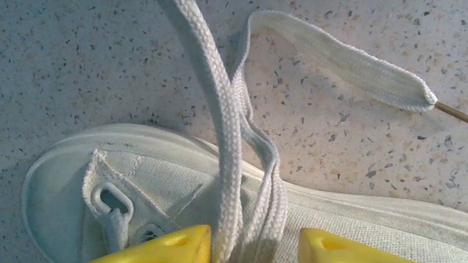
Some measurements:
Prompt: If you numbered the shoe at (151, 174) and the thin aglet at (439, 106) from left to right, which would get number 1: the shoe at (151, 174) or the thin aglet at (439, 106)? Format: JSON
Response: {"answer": "the shoe"}

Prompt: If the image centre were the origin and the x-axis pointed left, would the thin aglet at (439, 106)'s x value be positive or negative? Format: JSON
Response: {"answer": "negative"}

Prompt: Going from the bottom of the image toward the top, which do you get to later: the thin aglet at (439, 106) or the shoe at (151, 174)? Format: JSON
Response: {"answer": "the thin aglet"}

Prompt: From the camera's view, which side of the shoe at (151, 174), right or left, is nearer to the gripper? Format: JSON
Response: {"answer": "right"}

